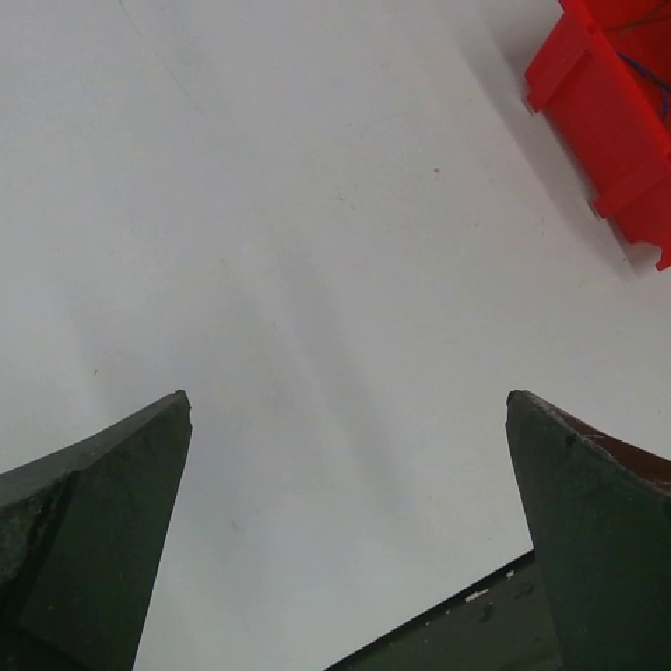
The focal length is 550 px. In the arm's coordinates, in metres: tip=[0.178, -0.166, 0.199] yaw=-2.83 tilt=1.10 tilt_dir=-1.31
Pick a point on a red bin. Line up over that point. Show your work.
Red bin: pixel (657, 90)
Spot straight below the gripper: (318, 434)
Error right in the image ≈ 0.249 m
Error up in the image ≈ 0.250 m
Image right, in the arm's axes = (cos(yaw), sin(yaw)) = (cos(-2.83), sin(-2.83)) = (-0.952, -0.307)
Image up, in the arm's axes = (-sin(yaw), cos(yaw)) = (0.307, -0.952)
Move = error right × image right + error up × image up = 0.249 × (-0.952, -0.307) + 0.250 × (0.307, -0.952) = (-0.160, -0.314) m
Goal = tip + move = (0.178, -0.166) + (-0.160, -0.314) = (0.018, -0.480) m
Distance to move = √((-0.160)² + (-0.314)²) = 0.352 m
Lined up before moving (within 0.02 m)? 0.352 ≥ 0.02, so no
